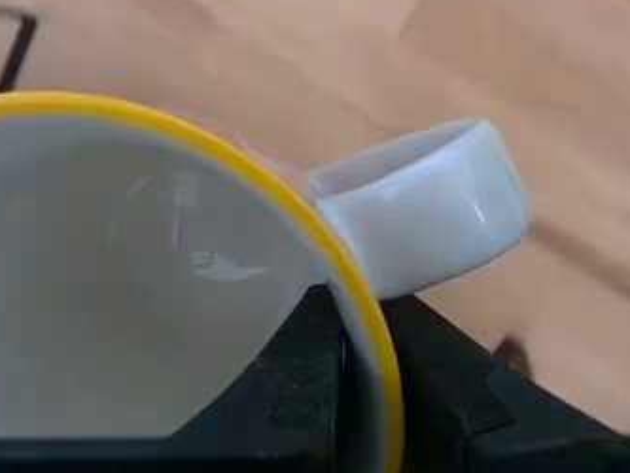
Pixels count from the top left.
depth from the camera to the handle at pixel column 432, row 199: 0.088 m.
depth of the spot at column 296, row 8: 0.366 m.
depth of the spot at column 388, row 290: 0.090 m.
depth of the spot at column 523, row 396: 0.068 m.
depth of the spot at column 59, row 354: 0.123 m.
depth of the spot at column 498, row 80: 0.341 m.
